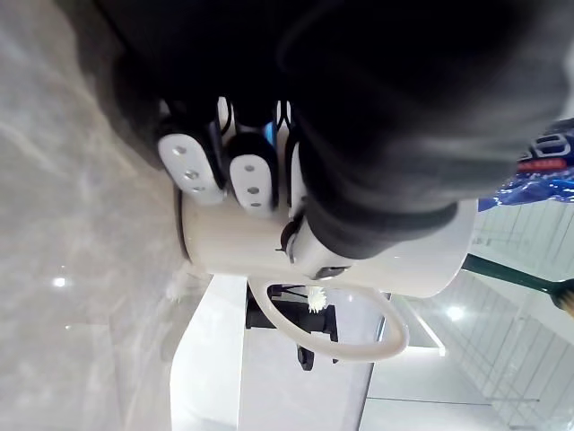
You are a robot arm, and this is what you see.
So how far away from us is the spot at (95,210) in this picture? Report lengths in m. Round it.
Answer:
0.07 m
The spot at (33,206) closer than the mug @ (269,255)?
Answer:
Yes
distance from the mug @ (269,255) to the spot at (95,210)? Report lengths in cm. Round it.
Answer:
8 cm
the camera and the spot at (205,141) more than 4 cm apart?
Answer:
Yes
